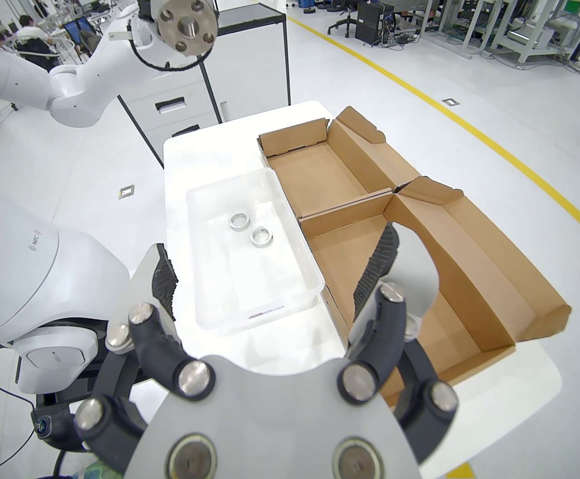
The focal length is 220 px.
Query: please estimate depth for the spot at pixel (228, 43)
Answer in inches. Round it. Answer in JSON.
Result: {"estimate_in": 33}
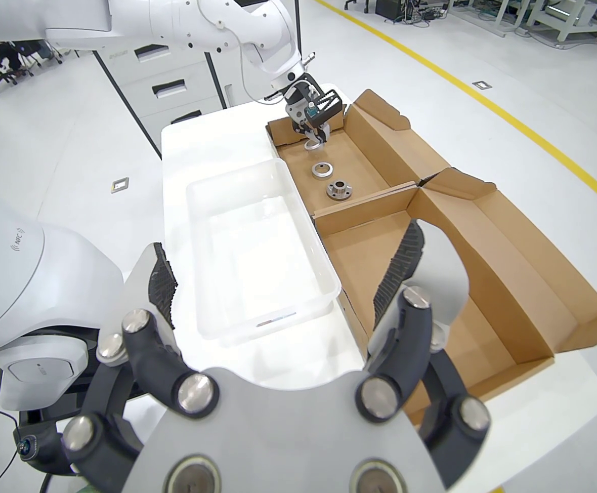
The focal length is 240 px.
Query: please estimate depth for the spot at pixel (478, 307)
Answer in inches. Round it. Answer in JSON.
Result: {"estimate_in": 16}
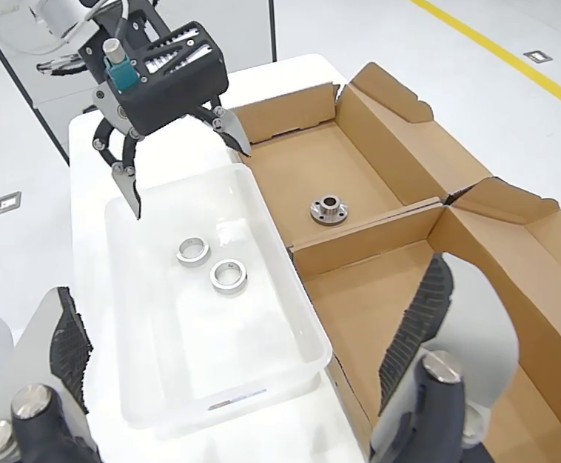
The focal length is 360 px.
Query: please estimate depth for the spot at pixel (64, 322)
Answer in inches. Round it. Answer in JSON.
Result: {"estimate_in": 4}
